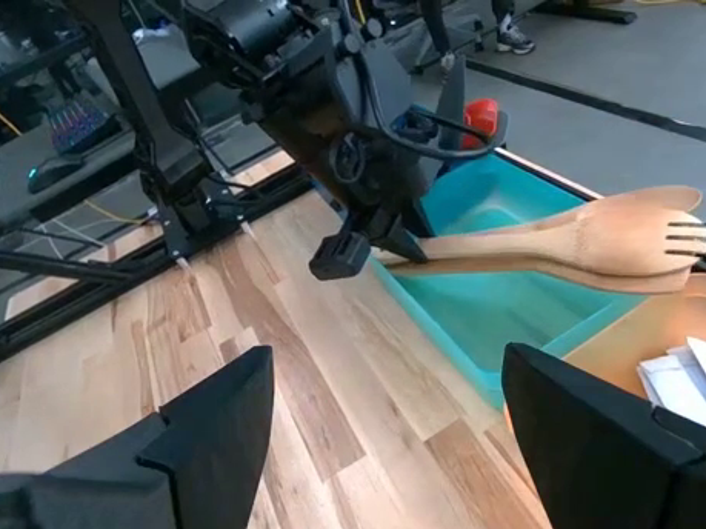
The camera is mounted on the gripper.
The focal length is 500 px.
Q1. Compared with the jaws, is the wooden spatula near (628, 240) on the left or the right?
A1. right

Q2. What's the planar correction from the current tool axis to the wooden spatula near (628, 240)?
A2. 0.204 meters right and 0.051 meters down

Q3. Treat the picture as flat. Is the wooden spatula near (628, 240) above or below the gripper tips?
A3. above

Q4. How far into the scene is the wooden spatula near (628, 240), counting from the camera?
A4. 0.383 meters

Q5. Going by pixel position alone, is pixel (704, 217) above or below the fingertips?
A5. above

